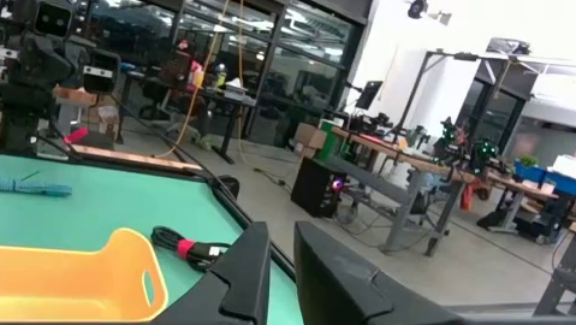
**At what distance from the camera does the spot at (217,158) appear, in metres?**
4.30

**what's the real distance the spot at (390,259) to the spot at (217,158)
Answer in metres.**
2.15

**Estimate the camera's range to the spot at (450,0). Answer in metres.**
5.30

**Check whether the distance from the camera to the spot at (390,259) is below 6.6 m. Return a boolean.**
True

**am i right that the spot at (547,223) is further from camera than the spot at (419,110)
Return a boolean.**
True

